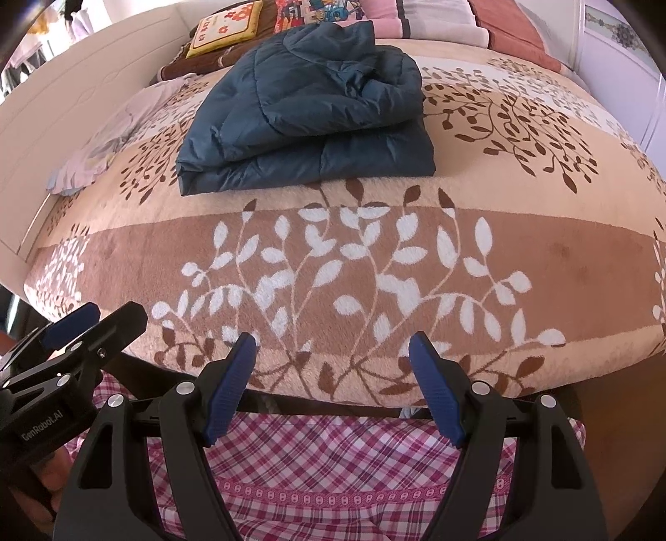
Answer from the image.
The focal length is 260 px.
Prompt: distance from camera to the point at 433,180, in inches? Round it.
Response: 9

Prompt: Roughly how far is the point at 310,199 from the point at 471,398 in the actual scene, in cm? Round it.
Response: 23

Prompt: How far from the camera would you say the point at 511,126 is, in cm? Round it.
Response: 28

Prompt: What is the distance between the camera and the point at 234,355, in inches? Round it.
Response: 4

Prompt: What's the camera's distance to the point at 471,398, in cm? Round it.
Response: 7

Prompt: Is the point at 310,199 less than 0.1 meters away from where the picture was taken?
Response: no

